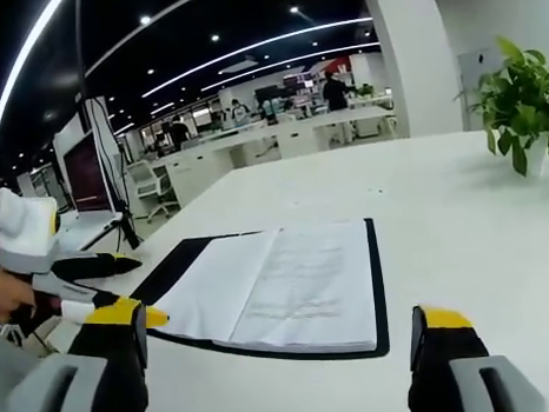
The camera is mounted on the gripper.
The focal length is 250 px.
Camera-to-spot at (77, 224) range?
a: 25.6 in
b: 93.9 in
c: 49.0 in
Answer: a: 25.6 in
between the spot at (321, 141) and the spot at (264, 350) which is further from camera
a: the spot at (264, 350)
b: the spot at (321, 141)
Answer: b: the spot at (321, 141)
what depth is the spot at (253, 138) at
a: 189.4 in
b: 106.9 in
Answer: b: 106.9 in
